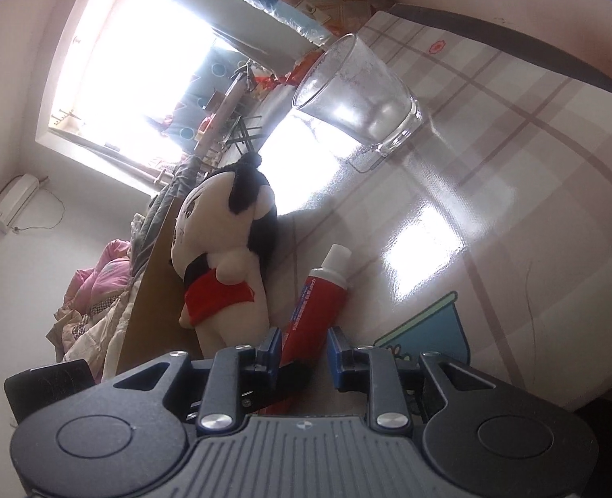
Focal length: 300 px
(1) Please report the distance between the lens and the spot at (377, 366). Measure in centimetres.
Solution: 8.4 cm
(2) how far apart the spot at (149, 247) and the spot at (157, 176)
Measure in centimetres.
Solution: 267.3 cm
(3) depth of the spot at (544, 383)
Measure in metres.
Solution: 0.073 m
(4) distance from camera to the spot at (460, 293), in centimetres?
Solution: 12.1 cm
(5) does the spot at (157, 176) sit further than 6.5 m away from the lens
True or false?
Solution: false
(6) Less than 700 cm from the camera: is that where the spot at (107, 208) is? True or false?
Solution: true
